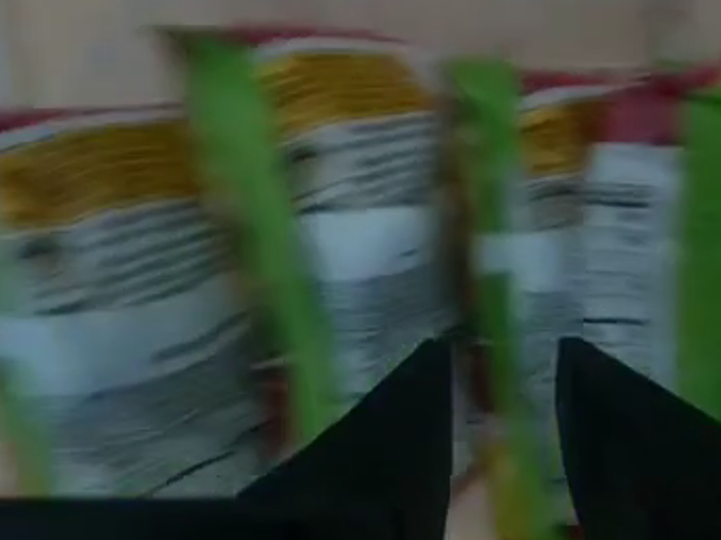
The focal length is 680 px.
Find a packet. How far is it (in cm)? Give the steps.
Location: (317, 128)
Edge pixels: (243, 239), (443, 197)
Size in the image = √((443 − 243)² + (239 − 197)²) = 204 px
Physical size ≈ 4.4 cm
Distance = focal length × physical size ÷ size in the image = 680 × 4.4 ÷ 204 = 14.7 cm
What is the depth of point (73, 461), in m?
0.140
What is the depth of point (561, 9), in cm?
23.6
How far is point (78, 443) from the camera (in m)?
0.140
